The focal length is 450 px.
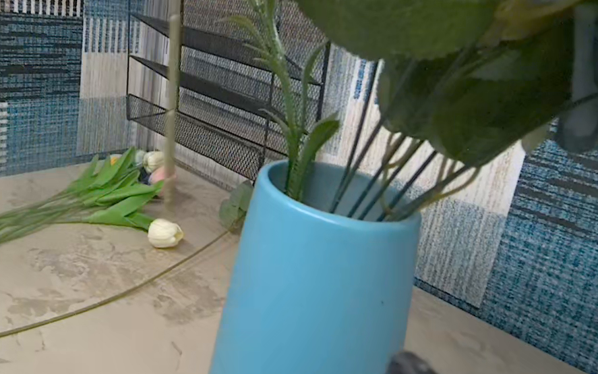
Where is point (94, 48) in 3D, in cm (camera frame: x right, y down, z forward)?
(-38.2, -24.3, 77.8)

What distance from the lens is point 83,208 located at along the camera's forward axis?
1.958 ft

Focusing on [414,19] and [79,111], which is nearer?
[414,19]

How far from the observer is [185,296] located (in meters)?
0.494

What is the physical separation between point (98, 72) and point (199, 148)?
0.800ft

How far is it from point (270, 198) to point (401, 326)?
0.244 ft

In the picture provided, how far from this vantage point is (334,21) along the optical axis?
129 mm

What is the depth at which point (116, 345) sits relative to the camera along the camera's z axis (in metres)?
0.404

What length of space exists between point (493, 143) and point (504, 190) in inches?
17.60

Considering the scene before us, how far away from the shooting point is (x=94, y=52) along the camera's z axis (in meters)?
0.780

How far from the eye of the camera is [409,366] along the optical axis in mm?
101

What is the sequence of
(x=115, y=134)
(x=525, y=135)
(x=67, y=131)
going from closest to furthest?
1. (x=525, y=135)
2. (x=67, y=131)
3. (x=115, y=134)

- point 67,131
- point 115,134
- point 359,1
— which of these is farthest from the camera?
point 115,134

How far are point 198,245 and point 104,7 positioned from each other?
478mm

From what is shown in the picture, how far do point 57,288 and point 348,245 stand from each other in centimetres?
37.6

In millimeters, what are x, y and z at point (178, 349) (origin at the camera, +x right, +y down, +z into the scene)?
(-112, 139, 423)

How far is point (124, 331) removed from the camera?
0.423 m

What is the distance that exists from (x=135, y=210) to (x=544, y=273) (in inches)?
18.91

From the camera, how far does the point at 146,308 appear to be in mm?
461

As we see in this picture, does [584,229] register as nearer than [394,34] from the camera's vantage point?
No

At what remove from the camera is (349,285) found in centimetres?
19.9

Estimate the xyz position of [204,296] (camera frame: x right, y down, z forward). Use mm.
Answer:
(-105, 111, 503)

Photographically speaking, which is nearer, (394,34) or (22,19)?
(394,34)
